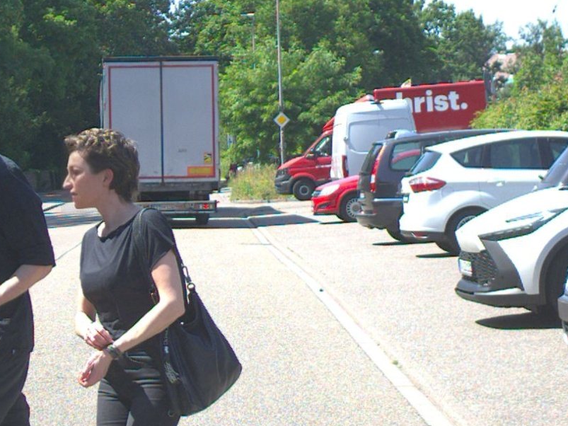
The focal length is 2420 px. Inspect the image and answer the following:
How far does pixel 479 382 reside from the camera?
53.8ft

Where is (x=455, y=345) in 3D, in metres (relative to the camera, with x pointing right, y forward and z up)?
(1.36, 19.28, -1.04)

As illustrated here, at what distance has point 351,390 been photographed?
1623 cm

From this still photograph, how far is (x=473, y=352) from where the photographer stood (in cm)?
1856

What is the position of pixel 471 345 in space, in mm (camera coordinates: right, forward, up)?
(1479, 19213, -1038)

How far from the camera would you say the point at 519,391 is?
15618 mm

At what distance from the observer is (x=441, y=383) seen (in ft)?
54.5

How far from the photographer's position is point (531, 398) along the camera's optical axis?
15.2 m

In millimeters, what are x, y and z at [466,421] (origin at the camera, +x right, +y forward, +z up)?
(1086, 14494, -1232)

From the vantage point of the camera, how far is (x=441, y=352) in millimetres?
18760

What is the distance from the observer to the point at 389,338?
2056cm

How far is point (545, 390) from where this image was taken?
615 inches
